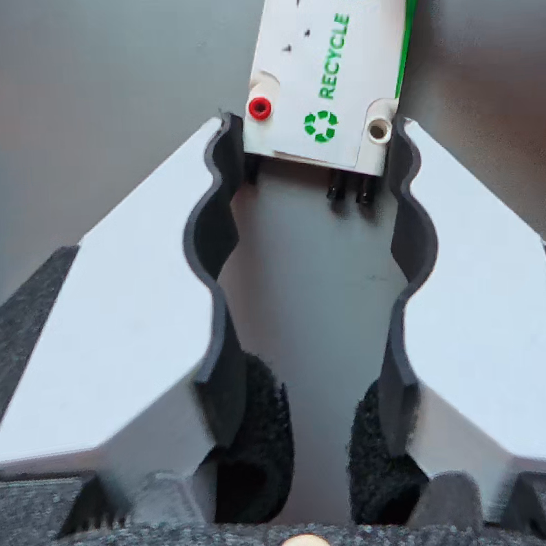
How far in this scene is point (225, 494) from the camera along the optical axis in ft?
0.32

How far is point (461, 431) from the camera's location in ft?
0.23

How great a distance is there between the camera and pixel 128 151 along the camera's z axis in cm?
15.1

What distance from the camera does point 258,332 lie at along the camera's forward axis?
15.4 centimetres

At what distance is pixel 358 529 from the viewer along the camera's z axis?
2.25 inches

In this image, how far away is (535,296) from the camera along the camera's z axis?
83 millimetres

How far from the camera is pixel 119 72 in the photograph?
149mm
